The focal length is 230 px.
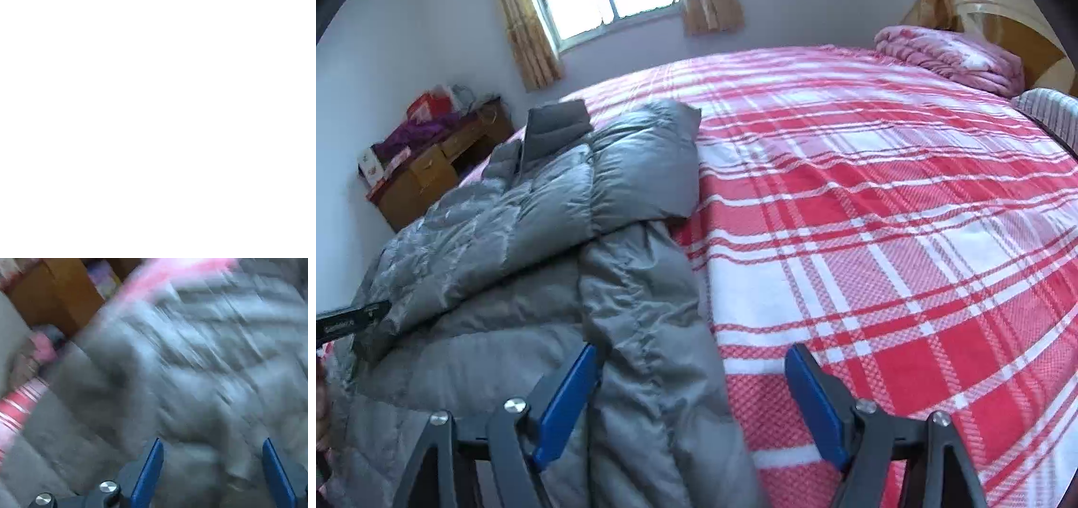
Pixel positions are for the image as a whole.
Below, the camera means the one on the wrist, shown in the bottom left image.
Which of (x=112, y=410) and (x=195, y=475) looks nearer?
(x=195, y=475)

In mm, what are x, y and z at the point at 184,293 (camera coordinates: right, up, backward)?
(40, 130, -319)

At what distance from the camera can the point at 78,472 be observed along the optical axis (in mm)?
216

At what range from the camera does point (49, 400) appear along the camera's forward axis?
10.93 inches

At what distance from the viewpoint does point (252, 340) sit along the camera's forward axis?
228 mm

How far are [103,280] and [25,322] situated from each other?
73.5cm

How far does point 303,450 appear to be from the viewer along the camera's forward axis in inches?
5.19

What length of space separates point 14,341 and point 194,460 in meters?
1.928

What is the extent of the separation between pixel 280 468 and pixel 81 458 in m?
0.195

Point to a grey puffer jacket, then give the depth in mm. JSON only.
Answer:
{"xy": [284, 368], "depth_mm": 188}

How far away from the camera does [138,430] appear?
0.190 m

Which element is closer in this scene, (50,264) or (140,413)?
(140,413)

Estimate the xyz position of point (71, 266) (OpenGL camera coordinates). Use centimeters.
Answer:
(-62.9, 79.9, -142.8)

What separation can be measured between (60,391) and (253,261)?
32.2 centimetres

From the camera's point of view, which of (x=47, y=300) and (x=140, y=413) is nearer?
(x=140, y=413)

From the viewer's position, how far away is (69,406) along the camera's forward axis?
0.260 metres

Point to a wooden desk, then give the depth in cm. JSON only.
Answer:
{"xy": [59, 288], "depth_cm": 136.8}

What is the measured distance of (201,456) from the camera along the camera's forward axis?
15.8 centimetres

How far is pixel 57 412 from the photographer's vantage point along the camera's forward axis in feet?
0.864
